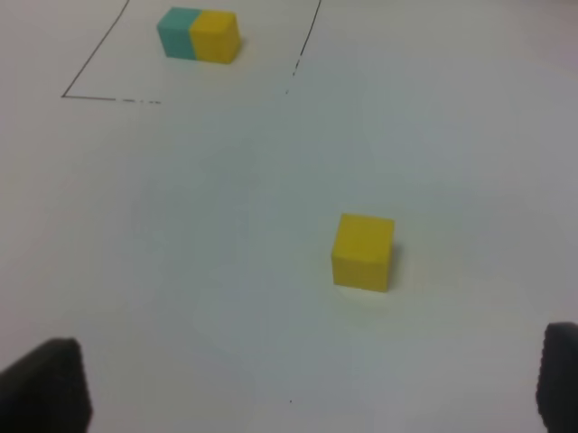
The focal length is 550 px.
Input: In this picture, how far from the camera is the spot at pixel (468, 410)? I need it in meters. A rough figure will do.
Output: 0.35 m.
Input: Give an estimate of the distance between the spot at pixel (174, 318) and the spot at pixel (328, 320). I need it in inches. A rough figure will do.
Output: 4 in.
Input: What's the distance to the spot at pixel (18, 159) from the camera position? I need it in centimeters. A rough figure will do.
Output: 54 cm.
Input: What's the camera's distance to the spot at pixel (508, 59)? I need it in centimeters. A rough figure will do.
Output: 56 cm.
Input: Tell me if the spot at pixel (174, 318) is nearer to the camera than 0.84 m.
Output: Yes.
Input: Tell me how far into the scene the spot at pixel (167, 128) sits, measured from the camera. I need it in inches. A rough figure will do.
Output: 21 in.
